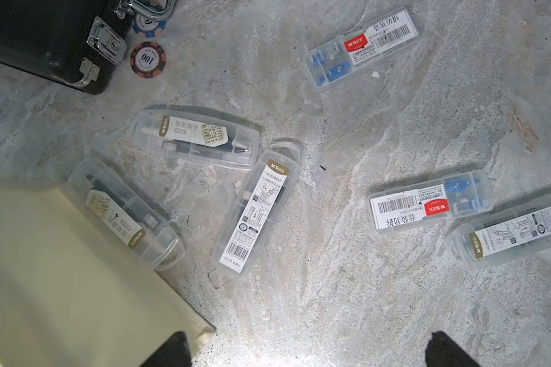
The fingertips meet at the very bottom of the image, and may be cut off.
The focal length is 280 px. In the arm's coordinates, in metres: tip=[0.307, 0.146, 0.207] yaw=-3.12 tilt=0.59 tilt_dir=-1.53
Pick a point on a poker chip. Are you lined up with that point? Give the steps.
Poker chip: pixel (146, 60)
Spot straight below the gripper: (304, 267)
Offset right in the picture ≈ -0.184 m
Offset up in the picture ≈ 0.218 m
Picture right, in the arm's axes = (cos(yaw), sin(yaw)) = (cos(-3.12), sin(-3.12)) = (-1.000, -0.022)
Picture up, in the arm's axes = (-sin(yaw), cos(yaw)) = (0.022, -1.000)
Move = offset right * picture right + offset up * picture up = -0.184 * (-1.000, -0.022) + 0.218 * (0.022, -1.000) = (0.189, -0.214) m
Goal = tip + move = (0.307, 0.146) + (0.189, -0.214) = (0.496, -0.068) m
Distance to move = sqrt(0.189^2 + (-0.214)^2) = 0.286 m
Lined up (within 0.02 m)? 0.286 >= 0.02, so no
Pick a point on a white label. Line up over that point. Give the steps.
White label: pixel (506, 235)
Spot straight below the gripper: (304, 267)
Offset right in the picture ≈ 0.209 m
Offset up in the picture ≈ 0.034 m
Picture right, in the arm's axes = (cos(yaw), sin(yaw)) = (cos(-3.12), sin(-3.12)) = (-1.000, -0.022)
Picture up, in the arm's axes = (-sin(yaw), cos(yaw)) = (0.022, -1.000)
Move = offset right * picture right + offset up * picture up = 0.209 * (-1.000, -0.022) + 0.034 * (0.022, -1.000) = (-0.208, -0.039) m
Goal = tip + move = (0.307, 0.146) + (-0.208, -0.039) = (0.099, 0.107) m
Distance to move = sqrt((-0.208)^2 + (-0.039)^2) = 0.212 m
Lined up before the move (within 0.02 m)? 0.212 >= 0.02, so no
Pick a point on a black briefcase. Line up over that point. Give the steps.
Black briefcase: pixel (33, 6)
Spot straight below the gripper: (304, 267)
Offset right in the picture ≈ -0.257 m
Offset up in the picture ≈ 0.231 m
Picture right, in the arm's axes = (cos(yaw), sin(yaw)) = (cos(-3.12), sin(-3.12)) = (-1.000, -0.022)
Picture up, in the arm's axes = (-sin(yaw), cos(yaw)) = (0.022, -1.000)
Move = offset right * picture right + offset up * picture up = -0.257 * (-1.000, -0.022) + 0.231 * (0.022, -1.000) = (0.262, -0.225) m
Goal = tip + move = (0.307, 0.146) + (0.262, -0.225) = (0.569, -0.079) m
Distance to move = sqrt(0.262^2 + (-0.225)^2) = 0.345 m
Lined up before the move (within 0.02 m)? 0.345 >= 0.02, so no
